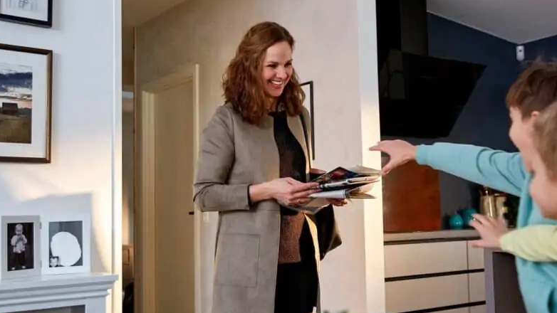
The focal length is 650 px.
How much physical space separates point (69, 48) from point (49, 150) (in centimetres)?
36

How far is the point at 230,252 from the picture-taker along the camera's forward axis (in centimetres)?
196

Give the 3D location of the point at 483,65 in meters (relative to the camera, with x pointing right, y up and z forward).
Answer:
(1.32, 0.59, 4.16)

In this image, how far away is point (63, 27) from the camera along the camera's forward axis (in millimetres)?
2256

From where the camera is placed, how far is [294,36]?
3.53 metres

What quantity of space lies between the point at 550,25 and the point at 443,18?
0.85 meters

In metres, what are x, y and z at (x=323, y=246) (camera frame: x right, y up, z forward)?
(0.14, -0.29, 2.12)

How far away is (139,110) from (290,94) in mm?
2906

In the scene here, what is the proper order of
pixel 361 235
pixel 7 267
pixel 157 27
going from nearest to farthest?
pixel 7 267, pixel 361 235, pixel 157 27

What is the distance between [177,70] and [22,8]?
220cm

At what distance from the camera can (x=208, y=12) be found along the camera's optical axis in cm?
413

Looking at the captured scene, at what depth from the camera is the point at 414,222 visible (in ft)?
13.6

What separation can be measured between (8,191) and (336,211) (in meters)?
1.58

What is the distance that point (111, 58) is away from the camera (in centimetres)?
232

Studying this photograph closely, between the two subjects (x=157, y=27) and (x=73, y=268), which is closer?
(x=73, y=268)

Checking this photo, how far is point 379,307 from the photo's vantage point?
3033 millimetres

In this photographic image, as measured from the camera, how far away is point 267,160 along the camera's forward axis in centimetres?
202

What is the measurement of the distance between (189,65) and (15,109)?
86.0 inches

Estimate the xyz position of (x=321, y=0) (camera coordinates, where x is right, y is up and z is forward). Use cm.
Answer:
(22, 80, 333)

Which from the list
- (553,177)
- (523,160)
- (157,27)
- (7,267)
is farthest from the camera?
(157,27)

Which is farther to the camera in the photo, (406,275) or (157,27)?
(157,27)

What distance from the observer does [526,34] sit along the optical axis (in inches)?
198

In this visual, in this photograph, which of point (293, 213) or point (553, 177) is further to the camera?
point (293, 213)
